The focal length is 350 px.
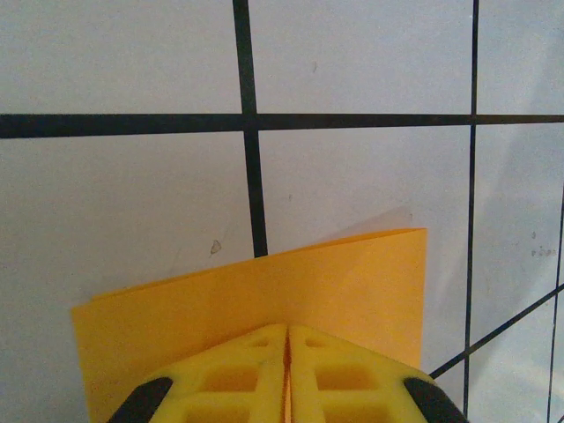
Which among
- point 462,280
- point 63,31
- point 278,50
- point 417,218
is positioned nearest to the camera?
point 63,31

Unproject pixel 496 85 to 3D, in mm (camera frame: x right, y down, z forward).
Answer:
(89, -53, 142)

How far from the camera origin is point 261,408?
56 millimetres

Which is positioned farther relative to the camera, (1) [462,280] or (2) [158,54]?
(1) [462,280]

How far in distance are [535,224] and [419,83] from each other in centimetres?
11.7

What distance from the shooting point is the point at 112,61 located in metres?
0.065

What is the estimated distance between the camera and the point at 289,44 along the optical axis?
0.086 meters

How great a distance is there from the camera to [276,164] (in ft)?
0.286

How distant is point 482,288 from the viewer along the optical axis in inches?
6.08

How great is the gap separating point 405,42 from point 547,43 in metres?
0.107

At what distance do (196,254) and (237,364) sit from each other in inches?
0.98

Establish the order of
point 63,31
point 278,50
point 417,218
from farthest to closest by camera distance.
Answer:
point 417,218, point 278,50, point 63,31

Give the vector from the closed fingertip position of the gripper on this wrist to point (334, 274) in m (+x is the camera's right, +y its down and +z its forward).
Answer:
(0.014, -0.017, 0.007)

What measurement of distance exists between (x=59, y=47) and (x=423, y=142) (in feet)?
0.348

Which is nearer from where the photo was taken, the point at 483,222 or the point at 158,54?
the point at 158,54

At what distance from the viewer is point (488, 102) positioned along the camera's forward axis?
0.461 feet

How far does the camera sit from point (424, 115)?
0.388 feet

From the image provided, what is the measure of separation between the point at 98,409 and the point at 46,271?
0.031 metres

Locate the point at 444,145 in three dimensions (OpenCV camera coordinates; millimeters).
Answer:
(60, -25, 127)

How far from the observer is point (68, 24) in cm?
6.1

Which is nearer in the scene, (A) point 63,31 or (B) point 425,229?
(A) point 63,31

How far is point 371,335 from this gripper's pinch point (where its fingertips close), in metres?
0.034

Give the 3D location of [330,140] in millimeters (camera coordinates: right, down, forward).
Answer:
(14, -20, 96)

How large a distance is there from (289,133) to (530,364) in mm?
206

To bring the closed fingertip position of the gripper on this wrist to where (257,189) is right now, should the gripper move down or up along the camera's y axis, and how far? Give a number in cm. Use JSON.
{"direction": "up", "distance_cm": 4.0}

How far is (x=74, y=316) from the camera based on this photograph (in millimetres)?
66

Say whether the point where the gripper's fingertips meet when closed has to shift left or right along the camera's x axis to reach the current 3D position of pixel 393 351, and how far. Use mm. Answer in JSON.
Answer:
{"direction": "right", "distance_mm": 38}
